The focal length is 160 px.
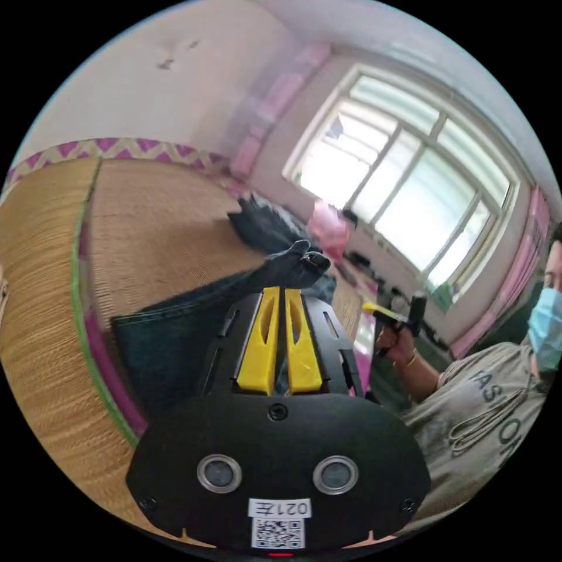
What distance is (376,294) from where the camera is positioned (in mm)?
2026

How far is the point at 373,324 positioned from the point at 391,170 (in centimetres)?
243.1

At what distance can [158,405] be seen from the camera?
273 millimetres

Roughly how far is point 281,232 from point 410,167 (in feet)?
8.440

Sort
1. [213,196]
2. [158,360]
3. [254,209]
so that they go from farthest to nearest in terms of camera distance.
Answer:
[213,196] > [254,209] > [158,360]

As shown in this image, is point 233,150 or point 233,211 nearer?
point 233,211

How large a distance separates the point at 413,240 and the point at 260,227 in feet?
8.194

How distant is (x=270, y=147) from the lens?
240.2 cm

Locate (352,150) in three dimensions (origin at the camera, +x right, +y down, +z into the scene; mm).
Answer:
(1150, -2268, 2043)

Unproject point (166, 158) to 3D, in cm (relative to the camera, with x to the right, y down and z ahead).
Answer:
(-193.9, -211.9, 182.2)

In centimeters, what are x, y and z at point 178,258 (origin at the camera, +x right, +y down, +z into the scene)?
(-49.6, -13.3, 68.9)

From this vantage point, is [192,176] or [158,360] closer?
[158,360]

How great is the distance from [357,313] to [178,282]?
123.8 cm

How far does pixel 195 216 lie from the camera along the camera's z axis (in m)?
1.035

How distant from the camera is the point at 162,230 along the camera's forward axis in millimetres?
751

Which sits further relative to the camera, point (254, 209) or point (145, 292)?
point (254, 209)

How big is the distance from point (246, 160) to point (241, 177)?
0.380m

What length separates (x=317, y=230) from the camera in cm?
199.8

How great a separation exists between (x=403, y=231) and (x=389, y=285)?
0.920 metres

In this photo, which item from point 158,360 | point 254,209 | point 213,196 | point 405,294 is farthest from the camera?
point 405,294

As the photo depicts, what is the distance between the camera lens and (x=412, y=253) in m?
2.172

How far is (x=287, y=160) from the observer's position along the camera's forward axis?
2391mm

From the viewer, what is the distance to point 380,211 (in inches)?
86.34
